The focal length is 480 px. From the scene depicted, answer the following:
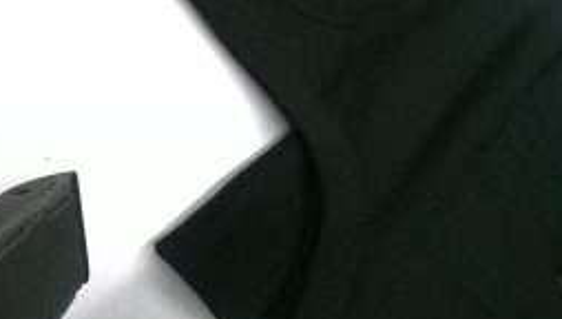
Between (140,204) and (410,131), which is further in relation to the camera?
(410,131)

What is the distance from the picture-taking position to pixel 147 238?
174 millimetres

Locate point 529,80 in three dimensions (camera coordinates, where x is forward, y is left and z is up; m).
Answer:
(0.284, -0.147, 0.047)

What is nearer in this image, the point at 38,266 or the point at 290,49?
the point at 38,266

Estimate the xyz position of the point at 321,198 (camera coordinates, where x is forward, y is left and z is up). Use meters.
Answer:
(0.201, -0.017, -0.016)

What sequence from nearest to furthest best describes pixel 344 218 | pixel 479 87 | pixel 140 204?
pixel 140 204 < pixel 344 218 < pixel 479 87

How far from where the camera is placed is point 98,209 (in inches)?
6.77

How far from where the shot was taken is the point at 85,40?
198mm

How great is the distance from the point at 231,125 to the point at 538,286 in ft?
0.53

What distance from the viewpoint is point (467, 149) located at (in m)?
0.24

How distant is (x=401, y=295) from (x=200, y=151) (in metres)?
0.10

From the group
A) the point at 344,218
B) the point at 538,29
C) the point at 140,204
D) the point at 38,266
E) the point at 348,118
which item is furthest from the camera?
the point at 538,29

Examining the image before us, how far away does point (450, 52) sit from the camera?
269mm

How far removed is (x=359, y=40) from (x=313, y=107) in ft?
0.18

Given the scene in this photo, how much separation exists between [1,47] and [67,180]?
0.13 metres

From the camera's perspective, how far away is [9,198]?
0.08m

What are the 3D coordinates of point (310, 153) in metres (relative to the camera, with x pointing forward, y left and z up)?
(0.209, -0.013, 0.002)

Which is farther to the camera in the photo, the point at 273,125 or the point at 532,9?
the point at 532,9

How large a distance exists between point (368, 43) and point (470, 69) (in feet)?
0.21

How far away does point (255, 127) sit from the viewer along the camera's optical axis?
0.21 metres

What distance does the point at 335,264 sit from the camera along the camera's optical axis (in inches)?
7.54

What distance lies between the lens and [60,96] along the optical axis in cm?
18.5

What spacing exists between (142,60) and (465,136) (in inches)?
6.39
